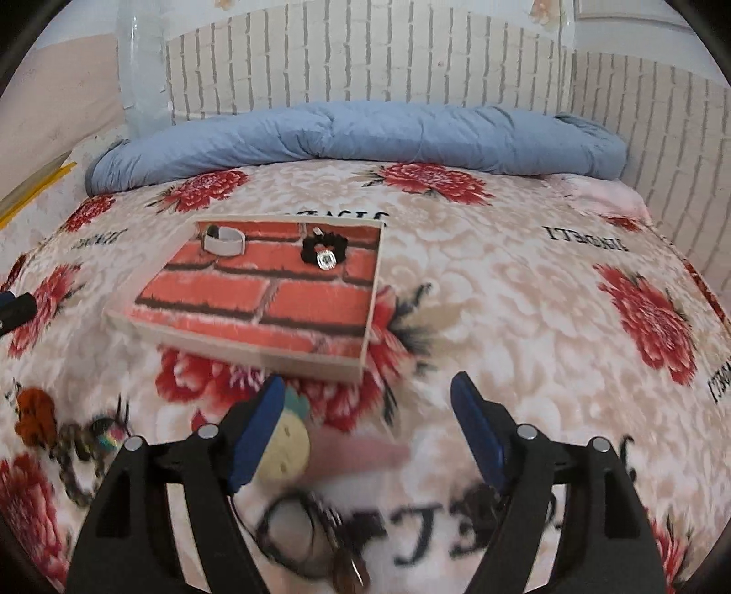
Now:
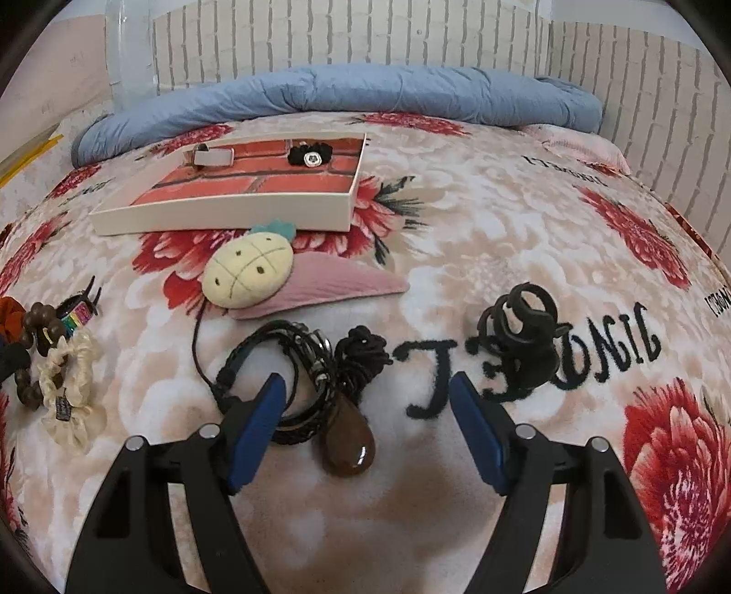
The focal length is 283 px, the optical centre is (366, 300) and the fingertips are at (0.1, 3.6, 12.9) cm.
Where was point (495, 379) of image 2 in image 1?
[467, 535]
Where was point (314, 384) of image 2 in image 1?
[327, 537]
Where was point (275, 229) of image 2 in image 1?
[290, 403]
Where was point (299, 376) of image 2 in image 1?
[315, 530]
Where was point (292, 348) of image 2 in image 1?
[310, 508]
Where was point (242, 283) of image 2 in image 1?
[267, 476]
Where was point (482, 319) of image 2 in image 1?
[468, 487]
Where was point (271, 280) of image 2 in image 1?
[291, 475]
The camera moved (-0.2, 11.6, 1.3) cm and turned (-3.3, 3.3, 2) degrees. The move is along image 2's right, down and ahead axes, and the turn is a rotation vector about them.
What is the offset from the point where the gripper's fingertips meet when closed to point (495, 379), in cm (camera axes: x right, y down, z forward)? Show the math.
Match in image 1: (467, 535)
Lens distortion: too large to triangulate
Estimated depth ≈ 14.1 cm
Right of the camera ≈ 7.2 cm
Down from the camera ≈ 4.4 cm
From the fingertips = (right, down, depth) - fingertips = (7.2, 4.4, 14.1) - (0.1, 3.6, 12.9) = (7.1, 0.8, 1.2) cm
Between the fingers? no
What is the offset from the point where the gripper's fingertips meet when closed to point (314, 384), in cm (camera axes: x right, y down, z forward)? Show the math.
Match in image 1: (327, 537)
Lens distortion: too large to triangulate
Estimated depth ≈ 13.3 cm
Right of the camera ≈ -2.6 cm
Down from the camera ≈ 4.2 cm
From the fingertips = (right, down, depth) - fingertips = (-2.6, 4.2, 13.3) - (0.1, 3.6, 12.9) = (-2.7, 0.6, 0.4) cm
Between the fingers? maybe
